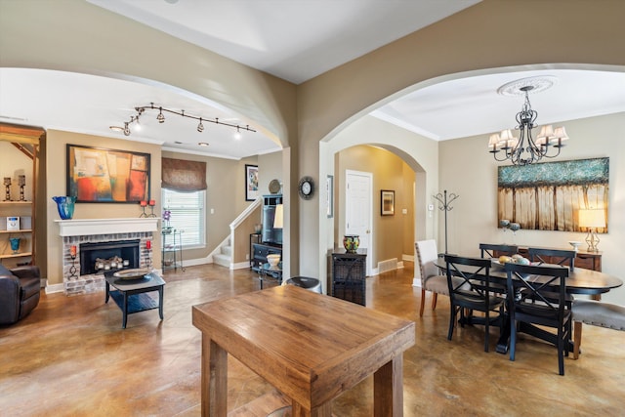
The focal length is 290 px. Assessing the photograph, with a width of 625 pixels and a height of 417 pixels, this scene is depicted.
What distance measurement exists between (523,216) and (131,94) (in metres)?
5.98

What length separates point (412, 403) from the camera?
2127 millimetres

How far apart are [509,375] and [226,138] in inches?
216

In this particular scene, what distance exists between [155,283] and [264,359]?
10.7 ft

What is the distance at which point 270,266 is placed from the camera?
4.94 metres

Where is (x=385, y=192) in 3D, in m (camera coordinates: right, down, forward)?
(1.62, -0.35, 6.36)

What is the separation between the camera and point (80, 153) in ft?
16.6

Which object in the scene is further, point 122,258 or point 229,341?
point 122,258

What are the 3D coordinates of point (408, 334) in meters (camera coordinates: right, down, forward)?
(0.42, 0.55, 1.24)

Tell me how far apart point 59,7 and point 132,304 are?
3410mm

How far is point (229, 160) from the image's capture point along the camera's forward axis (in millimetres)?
7695

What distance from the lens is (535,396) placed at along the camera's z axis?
2.21 metres

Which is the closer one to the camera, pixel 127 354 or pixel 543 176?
pixel 127 354

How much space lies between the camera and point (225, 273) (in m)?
6.22

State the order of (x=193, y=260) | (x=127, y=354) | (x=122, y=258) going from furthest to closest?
(x=193, y=260)
(x=122, y=258)
(x=127, y=354)

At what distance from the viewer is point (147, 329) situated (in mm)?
3414

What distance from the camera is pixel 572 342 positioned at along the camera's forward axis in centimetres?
287

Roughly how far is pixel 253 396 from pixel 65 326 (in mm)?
2839

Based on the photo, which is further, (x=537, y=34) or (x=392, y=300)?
(x=392, y=300)

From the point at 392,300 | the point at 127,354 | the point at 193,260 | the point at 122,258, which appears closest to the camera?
the point at 127,354

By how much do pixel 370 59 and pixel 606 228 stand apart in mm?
4229

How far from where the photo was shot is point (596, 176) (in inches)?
163

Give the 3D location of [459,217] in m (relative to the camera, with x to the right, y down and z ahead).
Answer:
(2.80, 0.17, 5.46)
